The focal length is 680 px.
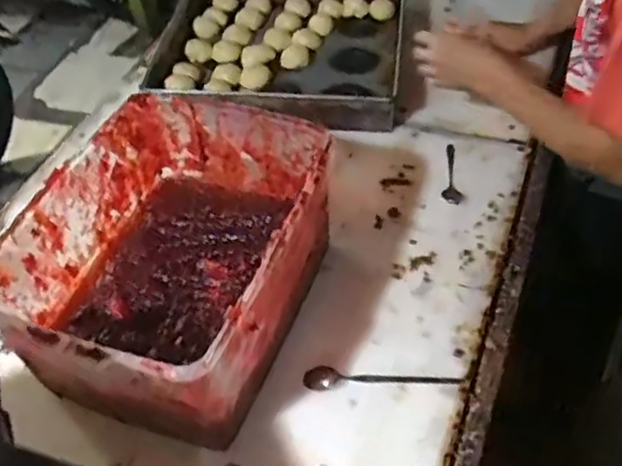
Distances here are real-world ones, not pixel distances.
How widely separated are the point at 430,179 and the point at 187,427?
50.8cm

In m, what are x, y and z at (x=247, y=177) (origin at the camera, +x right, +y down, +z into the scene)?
(-0.088, -0.077, 0.940)

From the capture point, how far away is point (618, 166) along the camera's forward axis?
0.84m

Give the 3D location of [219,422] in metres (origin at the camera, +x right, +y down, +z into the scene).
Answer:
(-0.095, 0.196, 0.705)

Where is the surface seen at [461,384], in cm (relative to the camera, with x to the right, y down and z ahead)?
(17.1, 17.3, 77.9)

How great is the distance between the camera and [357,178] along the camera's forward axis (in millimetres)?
1023

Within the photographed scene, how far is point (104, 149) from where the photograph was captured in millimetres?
866

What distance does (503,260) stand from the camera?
0.90m

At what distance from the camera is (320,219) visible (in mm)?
818

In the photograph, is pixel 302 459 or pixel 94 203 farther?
pixel 94 203

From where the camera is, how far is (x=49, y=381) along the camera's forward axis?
2.605 ft

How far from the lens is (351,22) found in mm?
1385

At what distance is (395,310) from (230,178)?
0.960 ft

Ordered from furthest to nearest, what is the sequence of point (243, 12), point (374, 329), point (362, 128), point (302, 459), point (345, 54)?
1. point (243, 12)
2. point (345, 54)
3. point (362, 128)
4. point (374, 329)
5. point (302, 459)

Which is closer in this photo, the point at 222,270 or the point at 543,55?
the point at 222,270

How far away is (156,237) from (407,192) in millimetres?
363

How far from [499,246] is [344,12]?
2.433ft

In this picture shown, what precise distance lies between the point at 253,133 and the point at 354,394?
1.160 feet

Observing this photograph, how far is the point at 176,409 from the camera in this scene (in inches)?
26.98

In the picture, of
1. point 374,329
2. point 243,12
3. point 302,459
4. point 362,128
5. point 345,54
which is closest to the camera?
point 302,459

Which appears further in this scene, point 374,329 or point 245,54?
point 245,54

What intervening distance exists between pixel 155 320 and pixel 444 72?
534 mm

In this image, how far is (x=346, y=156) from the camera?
1.07m
